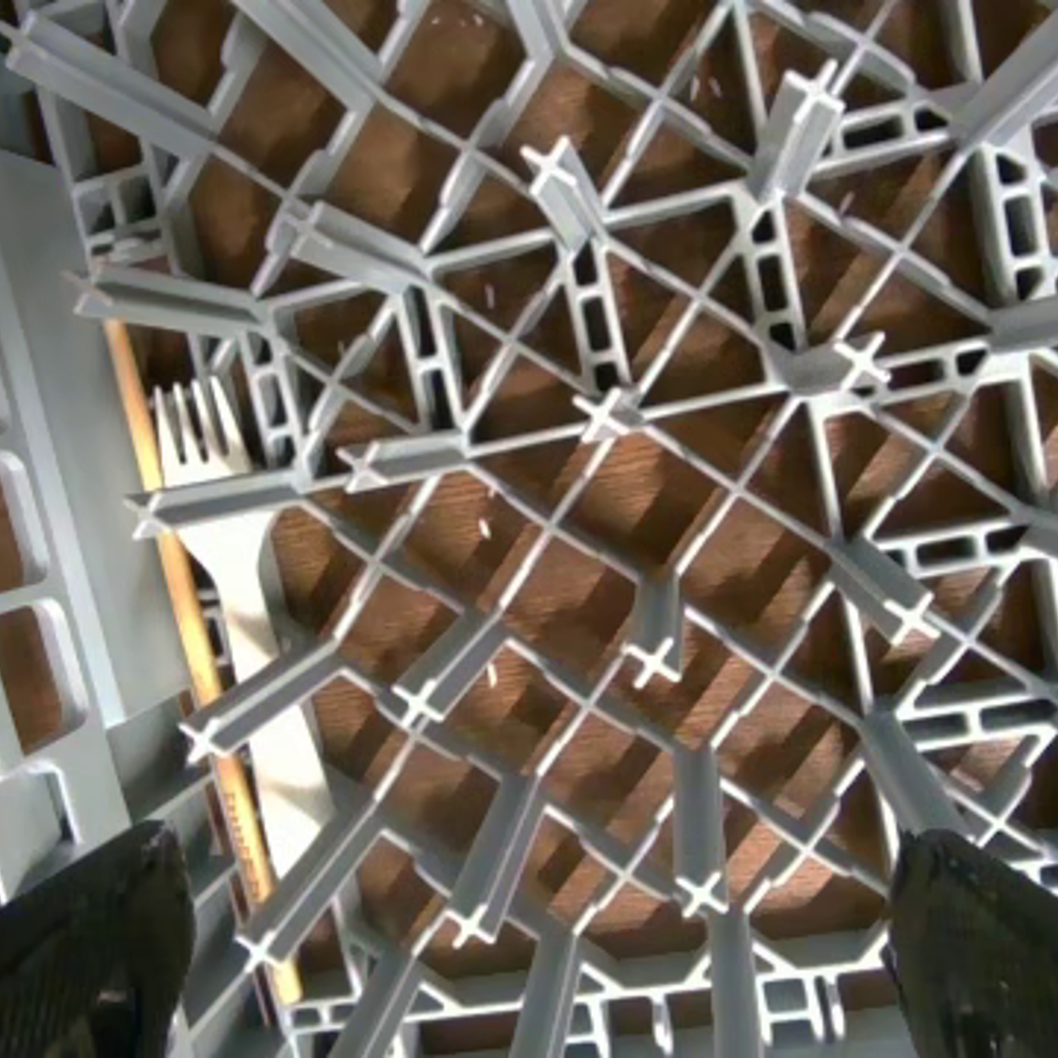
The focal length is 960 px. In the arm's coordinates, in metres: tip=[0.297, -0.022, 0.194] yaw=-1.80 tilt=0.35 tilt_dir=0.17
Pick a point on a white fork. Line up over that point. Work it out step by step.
White fork: pixel (201, 442)
Where the gripper would land: (632, 580)
Offset right in the picture ~ -0.130 m
Offset up in the picture ~ 0.038 m
Picture right, in the arm's axes = (cos(yaw), sin(yaw)) = (cos(-1.80), sin(-1.80)) = (-0.227, -0.974)
Picture up, in the arm's axes = (-sin(yaw), cos(yaw)) = (0.974, -0.227)
Move = offset right * picture right + offset up * picture up = -0.130 * (-0.227, -0.974) + 0.038 * (0.974, -0.227) = (0.067, 0.118) m
Goal = tip + move = (0.297, -0.022) + (0.067, 0.118) = (0.364, 0.096) m
Distance to move = sqrt(0.067**2 + 0.118**2) = 0.136 m
Lined up before moving (within 0.02 m)? 0.136 >= 0.02, so no
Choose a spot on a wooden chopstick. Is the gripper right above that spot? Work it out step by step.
Wooden chopstick: pixel (201, 659)
Where the gripper would land: (632, 580)
Offset right in the picture ~ -0.133 m
Offset up in the picture ~ -0.029 m
Picture right, in the arm's axes = (cos(yaw), sin(yaw)) = (cos(-1.80), sin(-1.80)) = (-0.227, -0.974)
Picture up, in the arm's axes = (-sin(yaw), cos(yaw)) = (0.974, -0.227)
Move = offset right * picture right + offset up * picture up = -0.133 * (-0.227, -0.974) + (-0.029) * (0.974, -0.227) = (0.002, 0.136) m
Goal = tip + move = (0.297, -0.022) + (0.002, 0.136) = (0.299, 0.114) m
Distance to move = sqrt(0.002**2 + 0.136**2) = 0.136 m
Lined up (within 0.02 m)? 0.136 >= 0.02, so no
